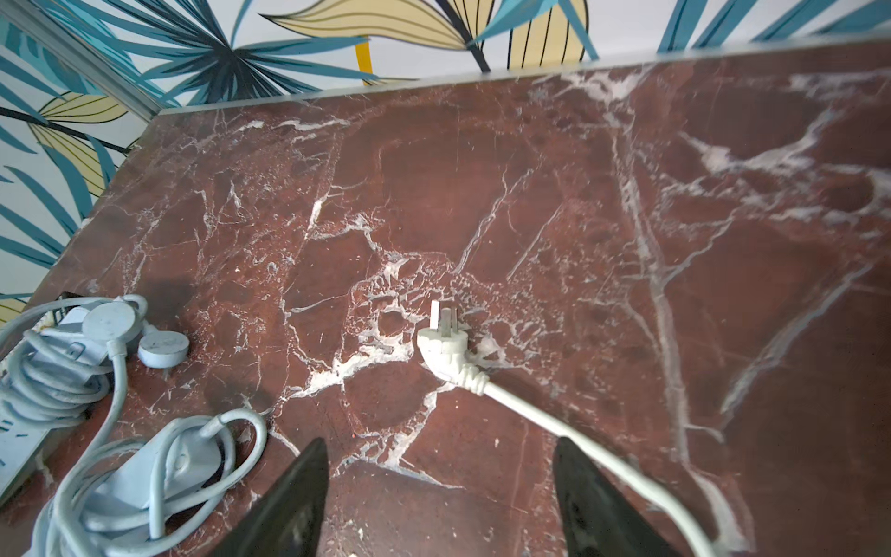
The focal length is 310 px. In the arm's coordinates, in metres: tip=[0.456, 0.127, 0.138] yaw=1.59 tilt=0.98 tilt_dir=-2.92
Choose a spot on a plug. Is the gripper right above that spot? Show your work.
Plug: pixel (441, 339)
Where the gripper would land: (494, 451)
Offset right in the picture ~ -0.026 m
Offset up in the picture ~ 0.062 m
Picture right, in the arm's axes = (cos(yaw), sin(yaw)) = (cos(1.59), sin(1.59)) = (-0.019, 1.000)
Picture up, in the arm's axes = (-sin(yaw), cos(yaw)) = (-1.000, -0.019)
Move = offset right * picture right + offset up * picture up = -0.026 * (-0.019, 1.000) + 0.062 * (-1.000, -0.019) = (-0.062, -0.027) m
New position = tip + move = (0.456, 0.127) + (-0.062, -0.027) = (0.394, 0.100) m
Distance to move = sqrt((-0.062)**2 + (-0.027)**2) = 0.068 m
Lined up (within 0.02 m)? 0.068 >= 0.02, so no
